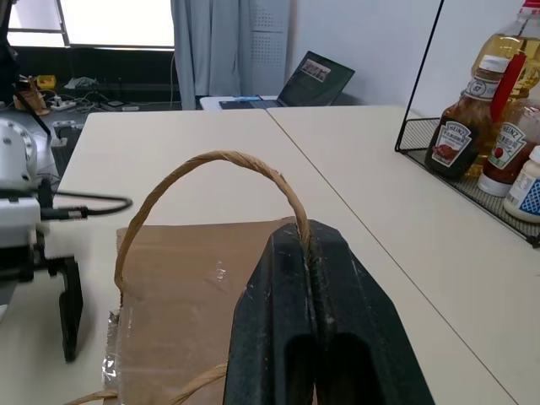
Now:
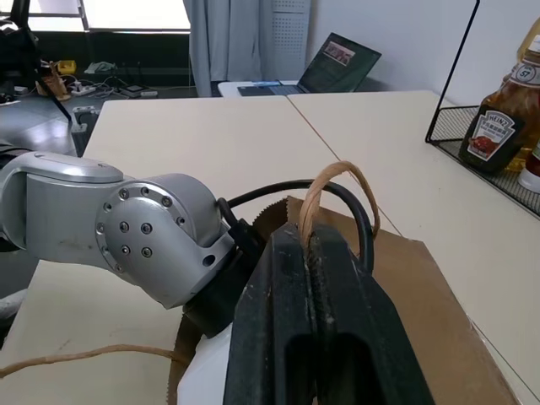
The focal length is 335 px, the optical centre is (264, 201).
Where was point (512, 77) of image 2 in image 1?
[467, 91]
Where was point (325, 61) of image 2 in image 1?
[303, 77]
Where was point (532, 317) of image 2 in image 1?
[486, 303]
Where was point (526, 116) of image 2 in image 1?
[480, 126]
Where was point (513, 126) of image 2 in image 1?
[470, 135]
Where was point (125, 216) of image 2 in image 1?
moved
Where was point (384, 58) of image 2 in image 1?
[357, 75]
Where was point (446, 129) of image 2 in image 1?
[413, 139]
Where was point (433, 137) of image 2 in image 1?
[402, 147]
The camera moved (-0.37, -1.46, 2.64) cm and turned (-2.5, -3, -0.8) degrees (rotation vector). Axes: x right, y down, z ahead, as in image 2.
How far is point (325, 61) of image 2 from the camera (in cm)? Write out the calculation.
Match in image 1: (303, 77)
Lens distortion: small
With the camera's turn undone = (303, 77) rotated by (2.5, 3, 0.8) degrees = (324, 60)
Parallax in x = 324 - 325 = -1 px, too small to triangulate
Estimated depth ≈ 121.0 cm
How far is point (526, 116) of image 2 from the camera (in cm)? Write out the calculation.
Match in image 1: (480, 126)
Lens distortion: small
With the camera's turn undone = (480, 126) rotated by (2.5, 3, 0.8) degrees = (509, 111)
Parallax in x = 509 - 526 = -17 px
Pixels from centre = 509 - 264 = 245 px
Depth = (focal length · move right - pixels from centre · move ahead) / parallax = (335 · (-0.37) - 245 · 2.64) / (-17) = (-123.95 - 646.8) / (-17) = -770.75 / (-17) = 45.3 cm
